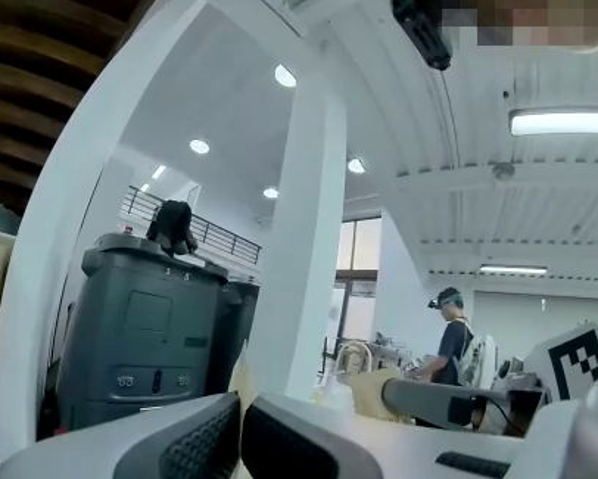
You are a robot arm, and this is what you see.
Input: Next, the distance between the spot at pixel (221, 341) and the spot at pixel (153, 369). Give it in feet. No need to be exact.
Output: Between the spot at pixel (221, 341) and the spot at pixel (153, 369), the distance is 2 ft.
Input: Between the spot at pixel (153, 369) and the spot at pixel (221, 341), which is nearer the lens?
Output: From the camera's viewpoint, the closer of the spot at pixel (221, 341) and the spot at pixel (153, 369) is the spot at pixel (153, 369).
Input: depth of the spot at pixel (162, 195)
Give it in feet. No need to be exact.
Output: The z-distance from the camera to the spot at pixel (162, 195) is 19 ft.
Input: Is the camera more than 40 ft away from the spot at pixel (240, 143)? Yes or no?
Output: no
Input: please estimate depth for the spot at pixel (380, 320)
Give it in feet. No need to be exact.
Output: The camera sees the spot at pixel (380, 320) at a depth of 18 ft.
